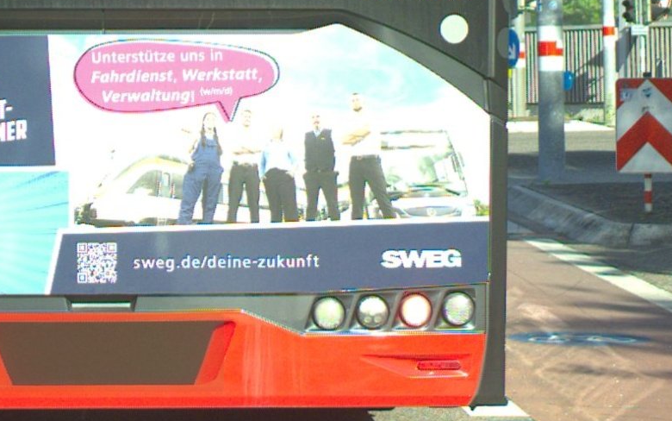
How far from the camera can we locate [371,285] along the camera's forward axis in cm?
909

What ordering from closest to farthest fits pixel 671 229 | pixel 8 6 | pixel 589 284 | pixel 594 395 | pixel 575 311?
pixel 8 6 → pixel 594 395 → pixel 575 311 → pixel 589 284 → pixel 671 229

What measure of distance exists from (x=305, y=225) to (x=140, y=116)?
0.72 meters

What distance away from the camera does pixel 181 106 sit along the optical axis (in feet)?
31.0

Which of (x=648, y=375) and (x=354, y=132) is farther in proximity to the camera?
(x=648, y=375)

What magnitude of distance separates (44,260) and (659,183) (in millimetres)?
19676

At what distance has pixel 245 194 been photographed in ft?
29.8

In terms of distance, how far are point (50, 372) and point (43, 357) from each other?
6 cm

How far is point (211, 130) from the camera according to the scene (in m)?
9.03

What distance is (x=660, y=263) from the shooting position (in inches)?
821

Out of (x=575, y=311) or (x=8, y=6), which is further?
(x=575, y=311)

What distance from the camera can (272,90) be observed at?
9.04m

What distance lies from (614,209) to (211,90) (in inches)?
608

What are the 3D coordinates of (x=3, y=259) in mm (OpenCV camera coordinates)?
(-1017, 149, 9008)

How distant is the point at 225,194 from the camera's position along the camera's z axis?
9.07 metres

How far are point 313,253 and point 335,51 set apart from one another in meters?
0.62

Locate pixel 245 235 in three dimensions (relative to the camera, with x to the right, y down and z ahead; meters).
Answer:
(-0.28, 0.08, 9.07)

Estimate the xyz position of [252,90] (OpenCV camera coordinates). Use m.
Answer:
(-0.26, -0.36, 9.02)

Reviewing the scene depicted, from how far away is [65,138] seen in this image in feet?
29.6

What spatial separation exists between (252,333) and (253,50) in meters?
0.87

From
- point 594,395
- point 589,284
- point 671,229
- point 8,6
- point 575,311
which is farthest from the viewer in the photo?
point 671,229

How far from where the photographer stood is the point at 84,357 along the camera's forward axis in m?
9.17

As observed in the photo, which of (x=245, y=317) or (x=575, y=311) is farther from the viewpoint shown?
(x=575, y=311)
